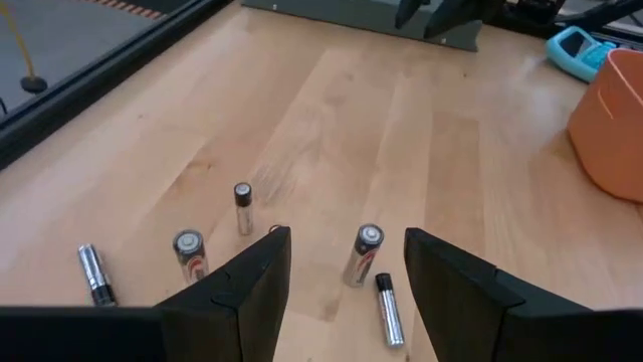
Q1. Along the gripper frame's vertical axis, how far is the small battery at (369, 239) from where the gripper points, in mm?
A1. Down 32 millimeters

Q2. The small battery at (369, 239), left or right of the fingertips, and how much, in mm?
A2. Right 14 millimeters

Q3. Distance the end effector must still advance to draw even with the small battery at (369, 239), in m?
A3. 0.057 meters

